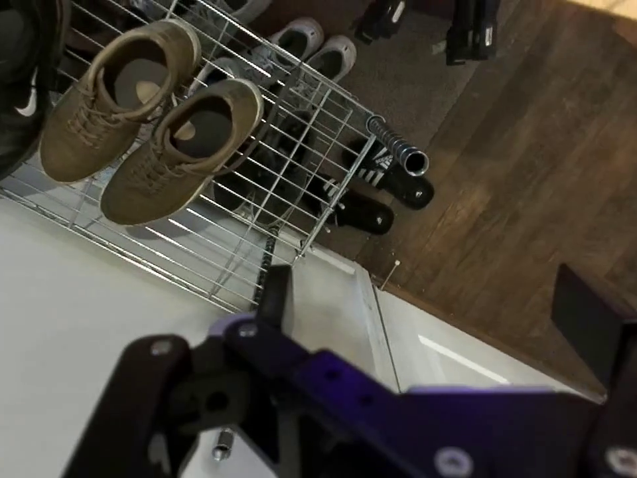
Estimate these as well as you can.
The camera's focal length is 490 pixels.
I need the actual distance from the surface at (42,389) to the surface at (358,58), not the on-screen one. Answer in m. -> 1.04 m
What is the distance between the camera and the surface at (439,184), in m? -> 1.39 m
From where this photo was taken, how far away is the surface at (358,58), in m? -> 1.26 m
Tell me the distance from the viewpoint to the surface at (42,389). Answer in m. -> 0.55 m
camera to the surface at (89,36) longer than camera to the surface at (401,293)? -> no
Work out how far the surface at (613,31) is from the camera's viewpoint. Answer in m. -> 1.26 m
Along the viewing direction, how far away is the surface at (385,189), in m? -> 1.36 m
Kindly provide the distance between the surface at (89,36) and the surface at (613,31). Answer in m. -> 1.26 m
